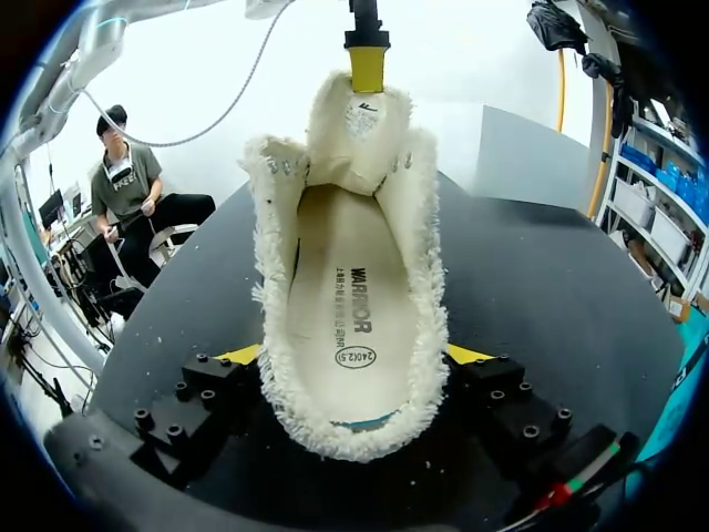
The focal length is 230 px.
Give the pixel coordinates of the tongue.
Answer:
(360, 123)

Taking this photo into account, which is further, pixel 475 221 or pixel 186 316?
pixel 475 221

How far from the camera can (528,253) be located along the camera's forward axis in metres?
0.193

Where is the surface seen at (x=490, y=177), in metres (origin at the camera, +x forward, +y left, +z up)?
(0.288, -0.199, 0.128)

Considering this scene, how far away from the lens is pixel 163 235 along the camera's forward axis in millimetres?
1095

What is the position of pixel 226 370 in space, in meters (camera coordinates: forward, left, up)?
(0.068, 0.046, -0.038)

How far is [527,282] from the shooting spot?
16.0 cm

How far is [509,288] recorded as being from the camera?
0.510 ft

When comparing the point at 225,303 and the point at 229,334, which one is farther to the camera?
the point at 225,303

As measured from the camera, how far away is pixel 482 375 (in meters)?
0.066

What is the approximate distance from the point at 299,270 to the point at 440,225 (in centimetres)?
16.9

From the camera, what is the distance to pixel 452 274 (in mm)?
173

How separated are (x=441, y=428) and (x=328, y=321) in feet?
0.253

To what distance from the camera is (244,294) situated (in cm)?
15.7

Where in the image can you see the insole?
[349, 300]

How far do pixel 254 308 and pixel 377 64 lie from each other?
0.550ft

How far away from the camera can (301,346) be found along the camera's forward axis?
0.098 m

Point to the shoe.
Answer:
(427, 288)

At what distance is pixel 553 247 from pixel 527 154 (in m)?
0.164

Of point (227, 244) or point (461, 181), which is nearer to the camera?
point (227, 244)
